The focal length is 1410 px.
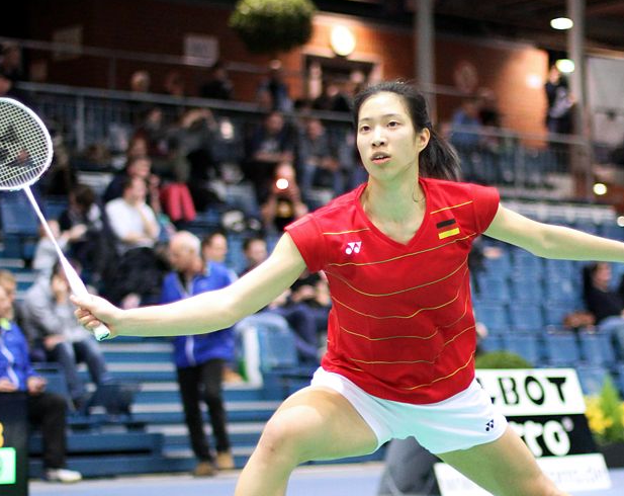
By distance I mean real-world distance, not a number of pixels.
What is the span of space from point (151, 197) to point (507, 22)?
14064mm

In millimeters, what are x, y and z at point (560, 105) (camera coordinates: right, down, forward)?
(4055, -2316, 22875)

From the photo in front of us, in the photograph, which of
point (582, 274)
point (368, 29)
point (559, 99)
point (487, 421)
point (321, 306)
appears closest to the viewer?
point (487, 421)

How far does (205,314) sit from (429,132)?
3.73 feet

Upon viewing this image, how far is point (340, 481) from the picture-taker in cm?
1246

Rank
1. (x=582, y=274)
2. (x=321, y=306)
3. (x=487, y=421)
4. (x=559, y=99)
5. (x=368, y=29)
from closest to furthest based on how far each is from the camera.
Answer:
(x=487, y=421) < (x=321, y=306) < (x=582, y=274) < (x=559, y=99) < (x=368, y=29)

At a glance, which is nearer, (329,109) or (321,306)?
(321,306)

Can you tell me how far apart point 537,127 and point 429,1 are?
906 cm

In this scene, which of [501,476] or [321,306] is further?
[321,306]

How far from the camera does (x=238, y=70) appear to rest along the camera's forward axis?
23.4 meters

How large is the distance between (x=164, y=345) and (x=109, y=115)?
430 centimetres

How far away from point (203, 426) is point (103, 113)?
22.9 feet

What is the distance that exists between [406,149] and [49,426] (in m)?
7.26

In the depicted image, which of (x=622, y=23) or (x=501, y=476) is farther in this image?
(x=622, y=23)

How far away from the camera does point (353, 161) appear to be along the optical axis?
61.9 ft

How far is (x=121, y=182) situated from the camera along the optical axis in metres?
14.8

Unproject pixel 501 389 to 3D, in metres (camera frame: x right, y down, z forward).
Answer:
(1.49, 1.11, 11.05)

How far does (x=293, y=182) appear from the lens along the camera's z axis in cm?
1697

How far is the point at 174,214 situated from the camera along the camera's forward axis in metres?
15.8

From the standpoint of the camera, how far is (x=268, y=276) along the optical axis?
4549mm

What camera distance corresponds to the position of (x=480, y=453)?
4803 mm

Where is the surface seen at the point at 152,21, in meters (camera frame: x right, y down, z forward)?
(-2.78, -3.93, 24.45)

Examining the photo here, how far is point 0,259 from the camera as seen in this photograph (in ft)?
49.6
